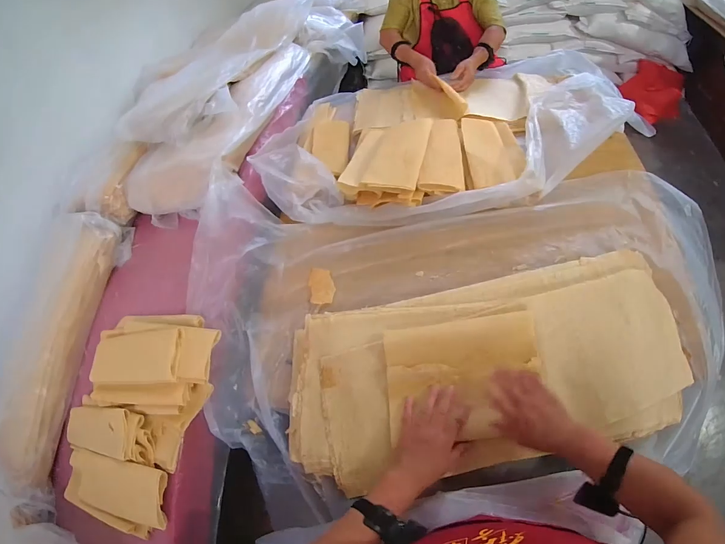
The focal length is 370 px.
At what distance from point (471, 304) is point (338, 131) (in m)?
0.68

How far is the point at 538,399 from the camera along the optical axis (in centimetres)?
44.1

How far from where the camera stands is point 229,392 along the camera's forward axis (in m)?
0.71

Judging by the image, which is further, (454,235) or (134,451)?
(454,235)

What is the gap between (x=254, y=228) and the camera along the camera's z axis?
75.6 centimetres

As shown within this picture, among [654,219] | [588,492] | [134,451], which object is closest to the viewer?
[588,492]

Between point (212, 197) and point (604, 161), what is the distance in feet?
3.04

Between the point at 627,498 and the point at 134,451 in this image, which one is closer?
the point at 627,498

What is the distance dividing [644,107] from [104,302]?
2340 mm

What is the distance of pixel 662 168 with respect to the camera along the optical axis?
1214 millimetres

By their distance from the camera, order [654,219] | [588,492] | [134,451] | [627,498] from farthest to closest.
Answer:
[654,219]
[134,451]
[588,492]
[627,498]

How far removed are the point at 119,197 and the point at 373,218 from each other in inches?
28.12

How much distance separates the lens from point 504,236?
755mm

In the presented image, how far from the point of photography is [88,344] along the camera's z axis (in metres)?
0.74

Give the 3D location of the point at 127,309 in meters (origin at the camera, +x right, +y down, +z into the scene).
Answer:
(-0.606, 0.089, 0.812)

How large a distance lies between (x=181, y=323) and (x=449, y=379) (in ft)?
1.62

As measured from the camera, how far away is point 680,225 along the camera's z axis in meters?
0.65

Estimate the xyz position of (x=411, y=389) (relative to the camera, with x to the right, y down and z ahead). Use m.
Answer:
(0.078, 0.192, 0.584)

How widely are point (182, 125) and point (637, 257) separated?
3.694 feet

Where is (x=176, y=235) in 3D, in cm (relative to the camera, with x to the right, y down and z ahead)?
(-47.5, -9.5, 86.2)

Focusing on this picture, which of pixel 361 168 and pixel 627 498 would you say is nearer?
pixel 627 498

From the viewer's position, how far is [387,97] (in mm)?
1073

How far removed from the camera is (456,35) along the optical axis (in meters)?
1.12
